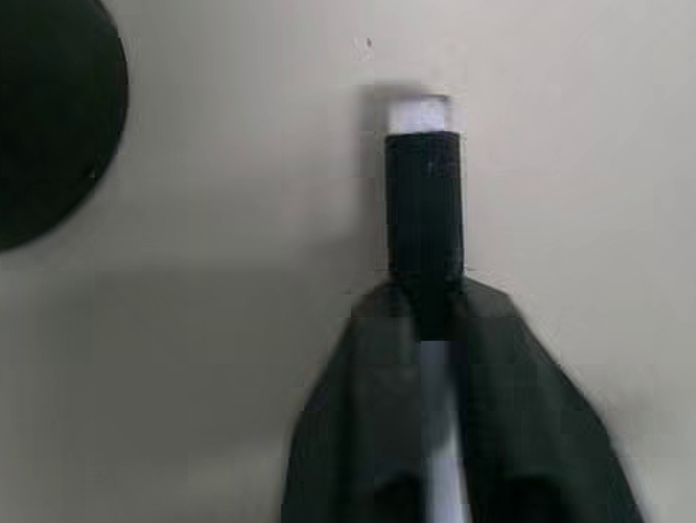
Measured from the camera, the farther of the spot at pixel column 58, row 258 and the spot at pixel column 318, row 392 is the spot at pixel column 58, row 258.
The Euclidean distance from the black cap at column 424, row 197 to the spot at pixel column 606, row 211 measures 3 cm.
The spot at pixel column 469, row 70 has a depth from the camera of 10 cm.
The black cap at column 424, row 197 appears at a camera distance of 9 cm.
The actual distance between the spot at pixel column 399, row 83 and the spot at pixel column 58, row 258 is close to 7 cm.
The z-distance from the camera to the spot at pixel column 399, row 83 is 10 cm.
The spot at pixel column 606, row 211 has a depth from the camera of 10 cm.
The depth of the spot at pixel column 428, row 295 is 9 cm.
